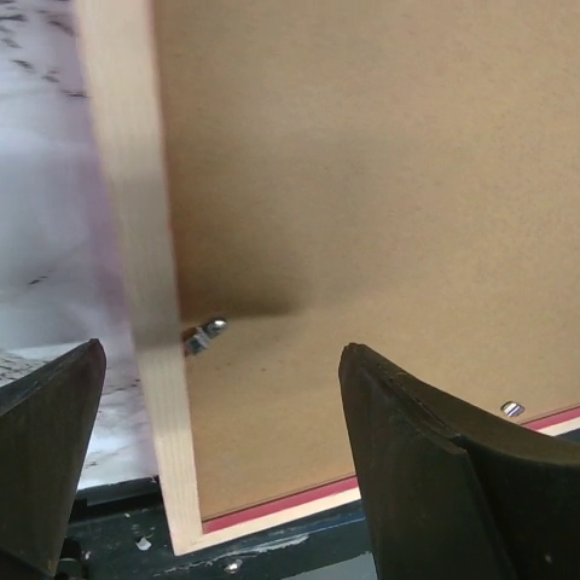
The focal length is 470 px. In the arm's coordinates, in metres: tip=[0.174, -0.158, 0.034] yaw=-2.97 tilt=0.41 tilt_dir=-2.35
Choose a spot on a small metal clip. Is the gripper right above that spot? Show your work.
Small metal clip: pixel (197, 338)
Where the gripper would land: (211, 327)
Error right in the image ≈ -0.005 m
Error up in the image ≈ -0.002 m
Image right, in the arm's axes = (cos(yaw), sin(yaw)) = (cos(-2.97), sin(-2.97)) = (-0.985, -0.171)
Image up, in the arm's axes = (-sin(yaw), cos(yaw)) = (0.171, -0.985)
Move = error right × image right + error up × image up = -0.005 × (-0.985, -0.171) + (-0.002) × (0.171, -0.985) = (0.005, 0.003) m
Goal = tip + move = (0.174, -0.158) + (0.005, 0.003) = (0.179, -0.155) m
Distance to move = √(0.005² + 0.003²) = 0.006 m
Lined up (within 0.02 m)? 0.006 < 0.02, so yes
